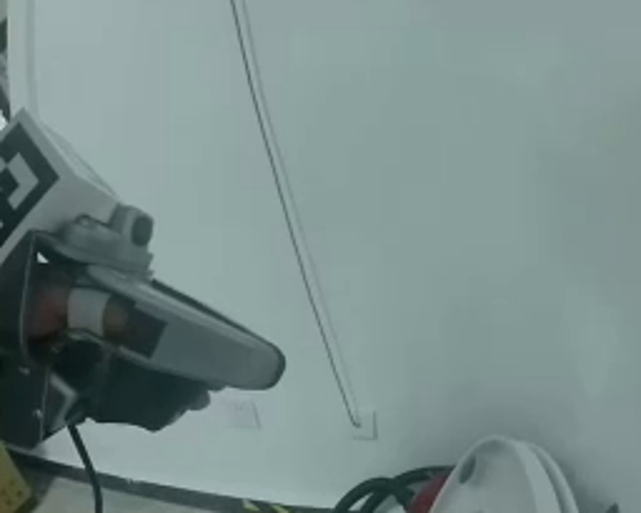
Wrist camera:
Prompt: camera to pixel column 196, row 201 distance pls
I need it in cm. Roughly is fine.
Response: 91 centimetres

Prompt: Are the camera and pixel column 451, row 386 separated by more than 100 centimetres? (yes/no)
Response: no

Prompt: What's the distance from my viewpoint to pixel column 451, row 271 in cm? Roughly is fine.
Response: 75 centimetres

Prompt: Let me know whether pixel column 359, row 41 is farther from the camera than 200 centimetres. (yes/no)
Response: no

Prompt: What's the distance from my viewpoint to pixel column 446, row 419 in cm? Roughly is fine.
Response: 81 centimetres

